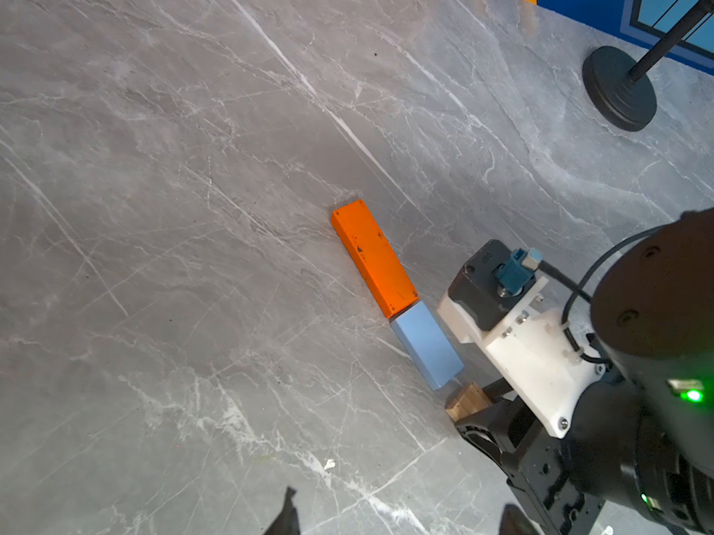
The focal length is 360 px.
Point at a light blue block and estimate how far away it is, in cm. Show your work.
Location: (416, 328)
Edges: (405, 310), (449, 379)
Apparent span = sqrt((449 - 405)^2 + (379 - 310)^2) = 82 px
True span ≈ 6.0 cm
Distance from the camera = focal length * true span / apparent span = 360 * 6.0 / 82 = 26.3 cm
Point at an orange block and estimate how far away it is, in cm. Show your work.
Location: (390, 285)
Edges: (344, 206), (404, 309)
Apparent span = sqrt((404 - 344)^2 + (309 - 206)^2) = 119 px
True span ≈ 9.0 cm
Distance from the camera = focal length * true span / apparent span = 360 * 9.0 / 119 = 27.2 cm
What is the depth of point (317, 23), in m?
0.343
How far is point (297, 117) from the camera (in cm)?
30.9
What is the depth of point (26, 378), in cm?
20.5
